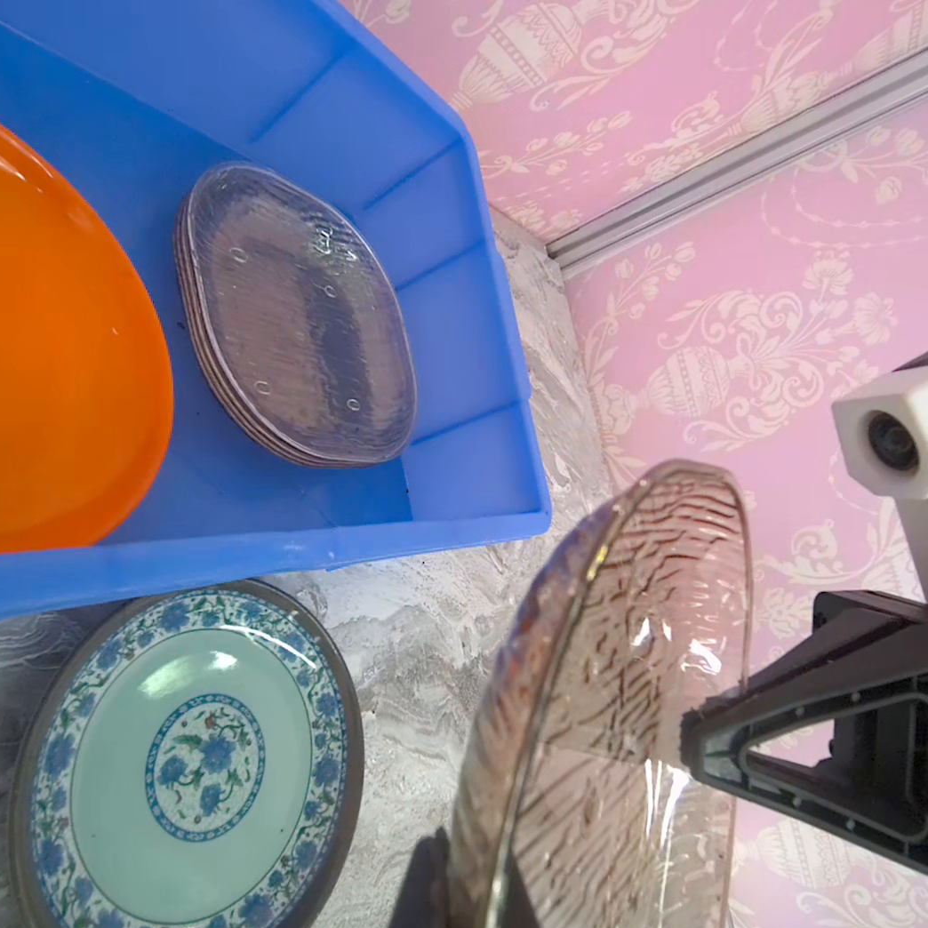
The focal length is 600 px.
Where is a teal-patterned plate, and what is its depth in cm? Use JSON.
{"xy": [185, 802], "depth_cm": 24.0}
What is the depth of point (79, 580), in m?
0.14
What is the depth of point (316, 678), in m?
0.30
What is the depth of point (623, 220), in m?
0.75
